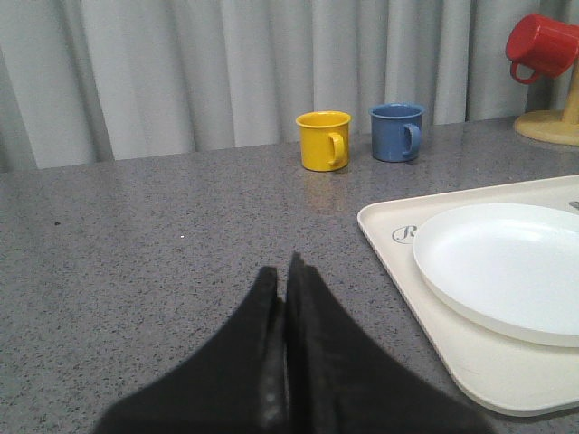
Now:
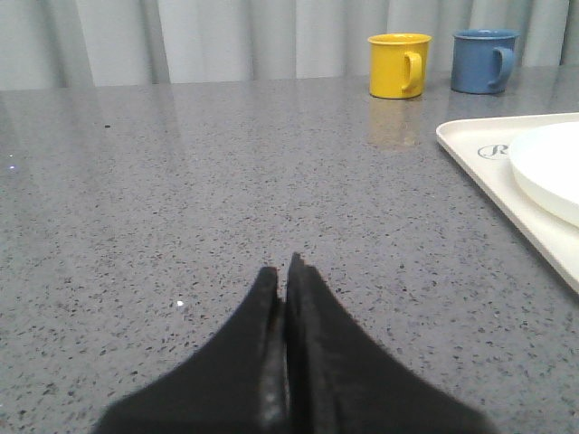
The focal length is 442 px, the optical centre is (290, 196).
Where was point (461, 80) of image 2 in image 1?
[380, 151]
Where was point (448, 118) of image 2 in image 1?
[369, 195]
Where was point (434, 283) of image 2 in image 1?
hidden
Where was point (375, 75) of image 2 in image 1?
[306, 151]
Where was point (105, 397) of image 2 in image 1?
out of view
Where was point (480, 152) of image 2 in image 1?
[394, 235]
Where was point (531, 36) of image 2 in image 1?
[439, 99]
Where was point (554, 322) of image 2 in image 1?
hidden
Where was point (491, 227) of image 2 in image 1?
[400, 322]
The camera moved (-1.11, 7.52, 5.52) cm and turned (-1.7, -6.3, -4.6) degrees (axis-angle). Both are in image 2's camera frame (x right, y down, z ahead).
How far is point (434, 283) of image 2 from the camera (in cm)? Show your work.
Match in image 1: hidden, so can't triangulate
Depth ≈ 23.2 cm
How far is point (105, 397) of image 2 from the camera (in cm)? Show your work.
Match in image 1: out of view, so can't triangulate
Depth ≈ 17.8 cm
